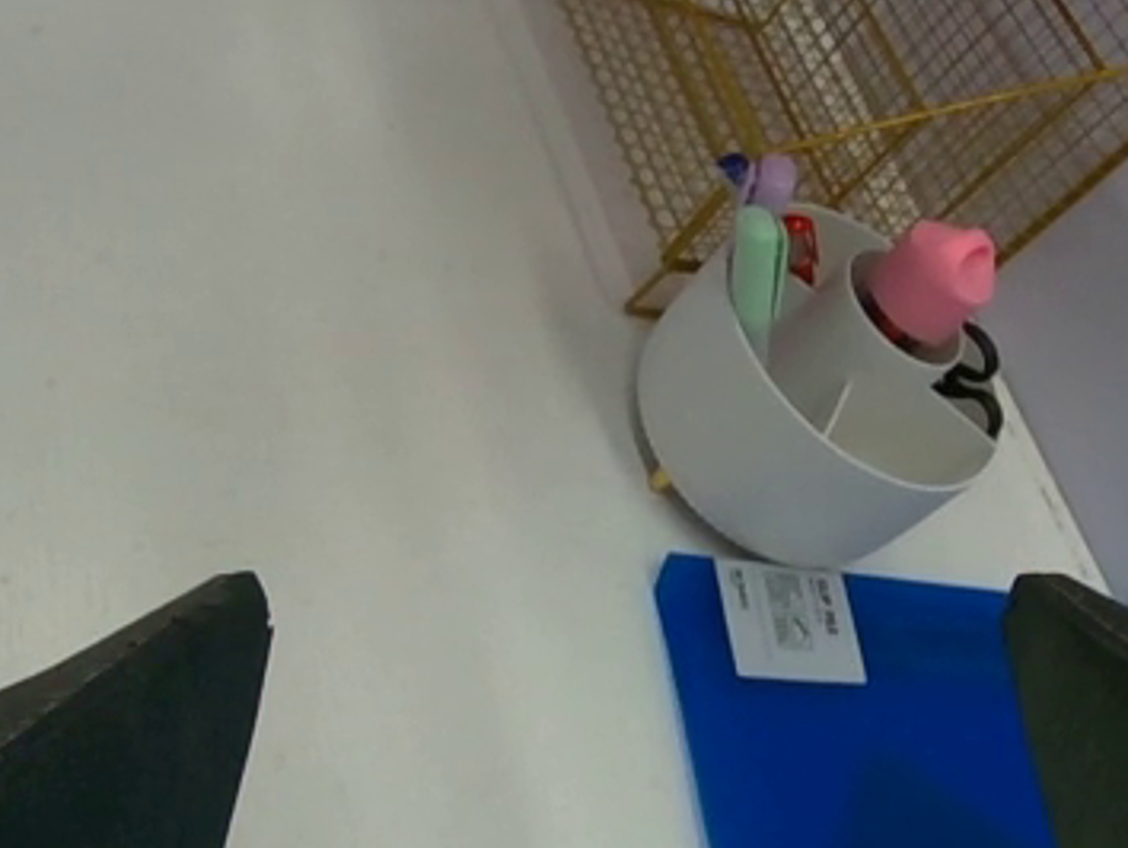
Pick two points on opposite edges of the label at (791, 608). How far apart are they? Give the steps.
True span ≈ 5.0 cm
Edge pixels: (791, 569), (791, 680)
Span in pixels = 680 - 569 = 111 px
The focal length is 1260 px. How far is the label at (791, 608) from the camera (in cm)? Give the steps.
Distance from the camera = focal length * true span / span in pixels = 1260 * 5.0 / 111 = 56.8 cm
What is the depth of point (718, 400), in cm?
50.4
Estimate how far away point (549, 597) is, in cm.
48.9
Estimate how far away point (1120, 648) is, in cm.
11.6
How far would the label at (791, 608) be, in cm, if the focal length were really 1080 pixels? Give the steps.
Distance from the camera = focal length * true span / span in pixels = 1080 * 5.0 / 111 = 48.6 cm
